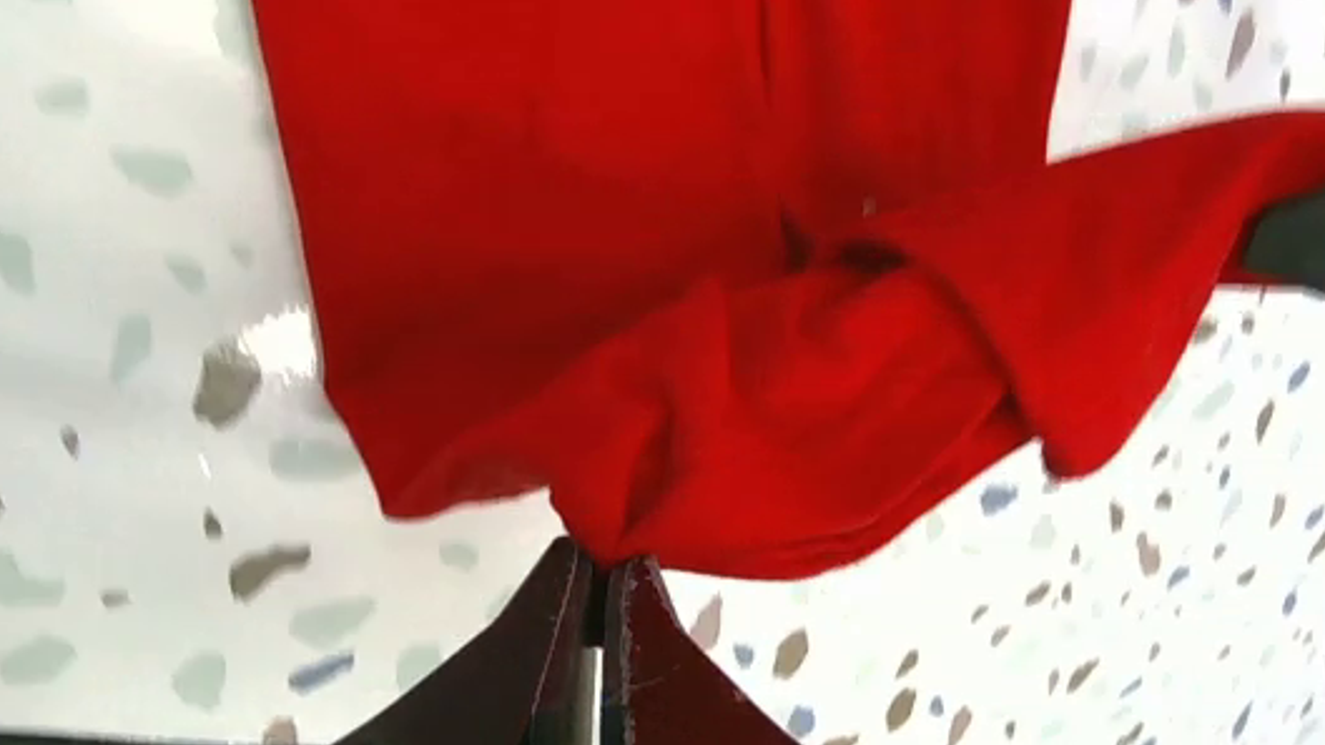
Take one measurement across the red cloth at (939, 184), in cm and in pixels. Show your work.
Real size ≈ 20.7 cm
Edge pixels: (294, 184), (1318, 184)
Apparent size = 1318 − 294 = 1024 px
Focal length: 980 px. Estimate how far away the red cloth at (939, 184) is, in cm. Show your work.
Distance from the camera = focal length × real size ÷ apparent size = 980 × 20.7 ÷ 1024 = 19.8 cm
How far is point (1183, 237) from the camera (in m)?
0.184
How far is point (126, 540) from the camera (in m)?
0.211
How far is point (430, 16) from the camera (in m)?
0.202
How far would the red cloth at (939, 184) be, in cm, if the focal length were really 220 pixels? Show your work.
Distance from the camera = focal length × real size ÷ apparent size = 220 × 20.7 ÷ 1024 = 4.4 cm
